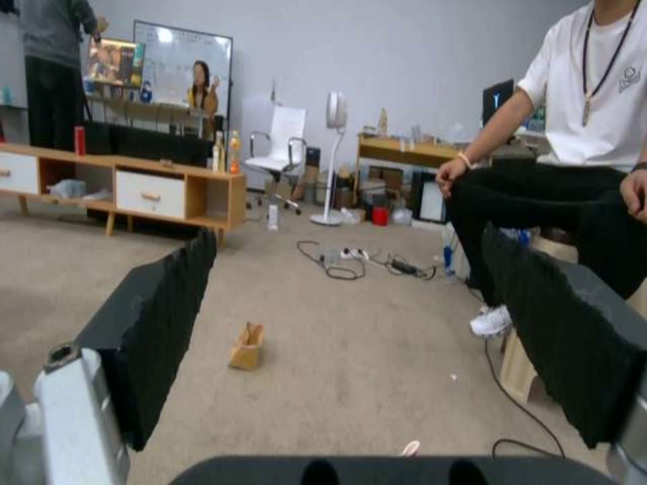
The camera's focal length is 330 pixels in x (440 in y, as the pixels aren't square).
1. Let me know the depth of point (433, 265).
2.53 m
2. Say the depth of point (164, 182).
1.96 m
3. In terms of distance from the camera, does point (68, 86) exceed point (201, 77)? (Y/N)
N
